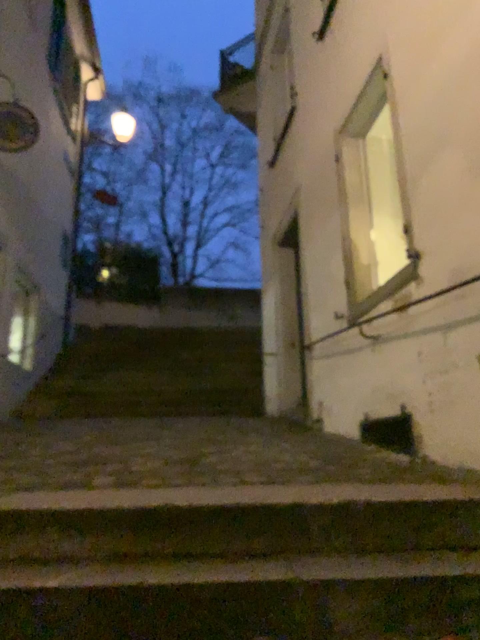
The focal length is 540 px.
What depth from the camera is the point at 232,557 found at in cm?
167

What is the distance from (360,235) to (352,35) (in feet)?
4.97

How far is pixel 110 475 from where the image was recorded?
230 centimetres

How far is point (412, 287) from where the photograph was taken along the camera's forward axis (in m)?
3.05

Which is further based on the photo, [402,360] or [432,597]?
[402,360]

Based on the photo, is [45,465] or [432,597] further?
[45,465]

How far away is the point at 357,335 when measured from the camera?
3.84 m

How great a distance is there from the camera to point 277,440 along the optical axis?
3.72 meters

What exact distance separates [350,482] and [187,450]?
1.32 meters

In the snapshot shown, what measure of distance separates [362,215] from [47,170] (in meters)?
2.39

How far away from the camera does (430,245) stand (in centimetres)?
285

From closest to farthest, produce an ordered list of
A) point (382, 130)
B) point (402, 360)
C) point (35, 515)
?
point (35, 515) → point (402, 360) → point (382, 130)

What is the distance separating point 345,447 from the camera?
10.9 ft

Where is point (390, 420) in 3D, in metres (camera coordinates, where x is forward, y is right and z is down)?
(3.22, 0.90, 0.64)

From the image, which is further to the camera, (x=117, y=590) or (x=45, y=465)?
(x=45, y=465)

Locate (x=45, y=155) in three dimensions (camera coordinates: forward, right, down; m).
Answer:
(3.46, -1.24, -1.01)

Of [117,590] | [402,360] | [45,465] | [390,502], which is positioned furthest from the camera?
[402,360]

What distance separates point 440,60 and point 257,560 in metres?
2.53

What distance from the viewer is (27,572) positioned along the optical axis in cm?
159

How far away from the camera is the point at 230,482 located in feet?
6.88

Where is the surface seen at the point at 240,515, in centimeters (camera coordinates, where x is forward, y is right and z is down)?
(175, 0, 65)

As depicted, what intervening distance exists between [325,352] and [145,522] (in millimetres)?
3092

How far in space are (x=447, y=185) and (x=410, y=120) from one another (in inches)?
24.5
